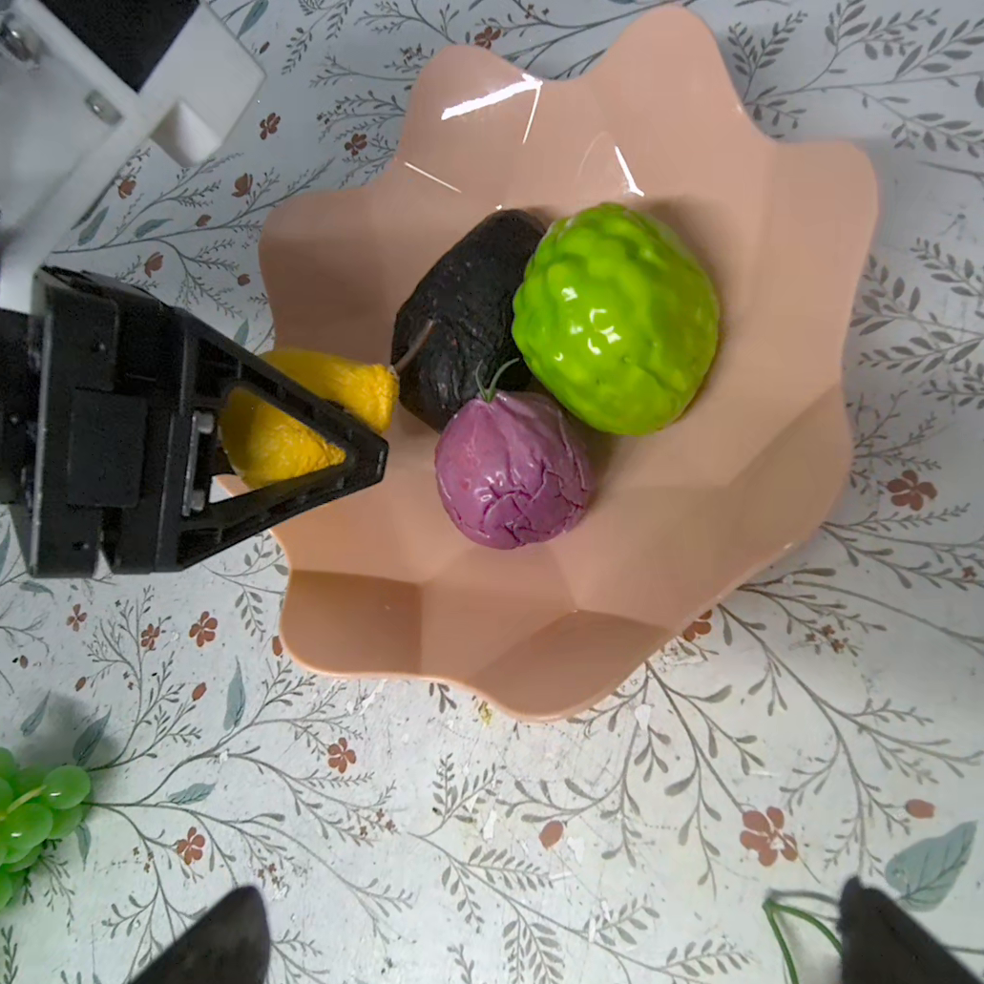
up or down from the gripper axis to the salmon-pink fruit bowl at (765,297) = Up
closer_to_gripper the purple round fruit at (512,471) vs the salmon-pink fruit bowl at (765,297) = The purple round fruit
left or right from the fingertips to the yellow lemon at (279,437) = Left
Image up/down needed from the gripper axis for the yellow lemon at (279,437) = Up
